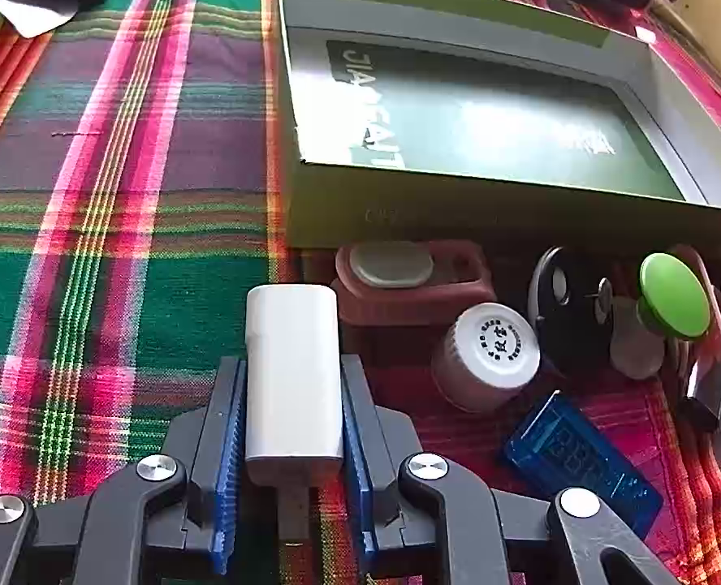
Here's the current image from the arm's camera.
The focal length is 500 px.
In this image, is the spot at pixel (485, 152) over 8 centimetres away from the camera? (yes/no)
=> Yes
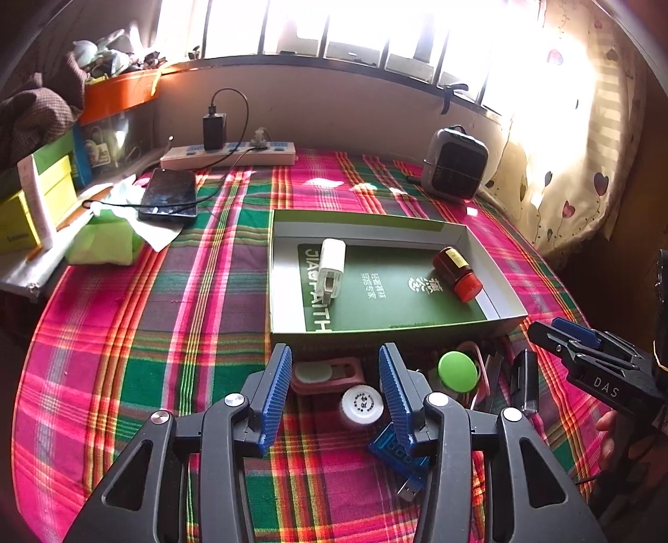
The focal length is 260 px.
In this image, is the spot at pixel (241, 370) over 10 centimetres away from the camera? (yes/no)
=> Yes
